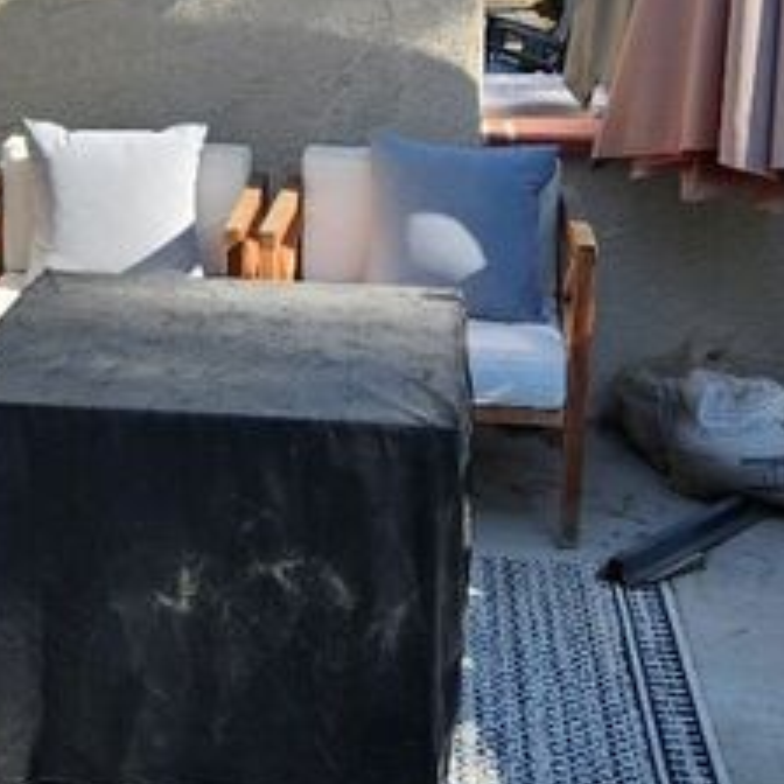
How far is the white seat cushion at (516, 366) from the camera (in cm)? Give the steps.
Endpoints: (468, 366), (566, 366)
Physical size ≈ 27.0 cm
Apparent size = 566 - 468 = 98 px
Focal length ≈ 1580 px
Distance = focal length * physical size / apparent size = 1580 * 27.0 / 98 = 435.3 cm
